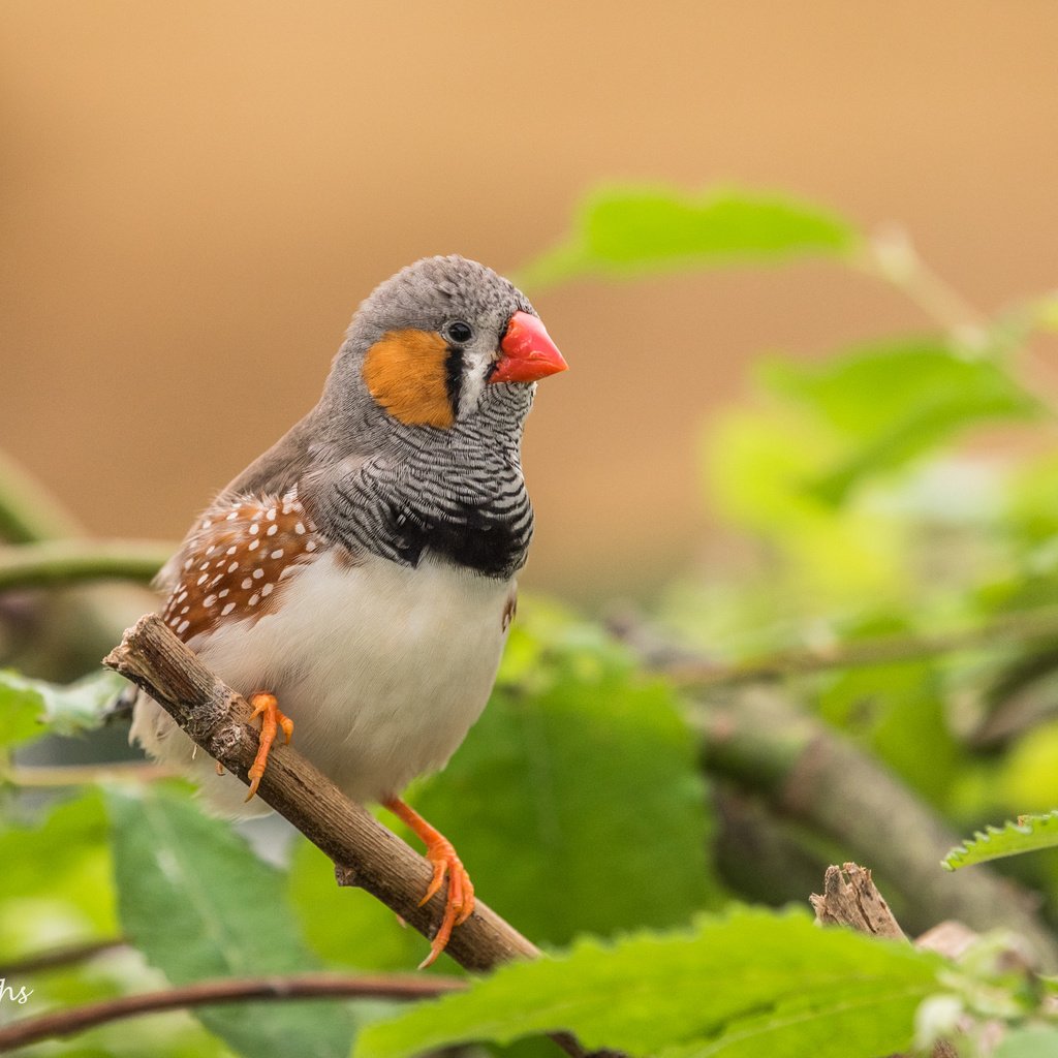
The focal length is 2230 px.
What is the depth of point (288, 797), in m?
0.241
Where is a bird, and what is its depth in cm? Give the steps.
Pixel: (373, 557)
Opposite edges: (268, 810), (469, 260)
Size in pixels = √((469 − 268)² + (810 − 260)²) = 586 px
True size ≈ 7.6 cm
Distance from the camera = focal length × true size ÷ size in pixels = 2230 × 7.6 ÷ 586 = 28.9 cm
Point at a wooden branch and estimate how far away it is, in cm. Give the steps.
Pixel: (304, 795)
Opposite edges: (126, 640), (507, 960)
Size in pixels = √((507 − 126)² + (960 − 640)²) = 498 px
True size ≈ 5.4 cm
Distance from the camera = focal length × true size ÷ size in pixels = 2230 × 5.4 ÷ 498 = 24.2 cm
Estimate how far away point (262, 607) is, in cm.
28.8
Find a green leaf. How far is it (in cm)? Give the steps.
Pixel: (552, 804)
Opposite edges: (325, 957), (681, 715)
Size in pixels = √((681 − 325)² + (957 − 715)²) = 430 px
True size ≈ 6.2 cm
Distance from the camera = focal length × true size ÷ size in pixels = 2230 × 6.2 ÷ 430 = 32.2 cm
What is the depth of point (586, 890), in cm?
31.5
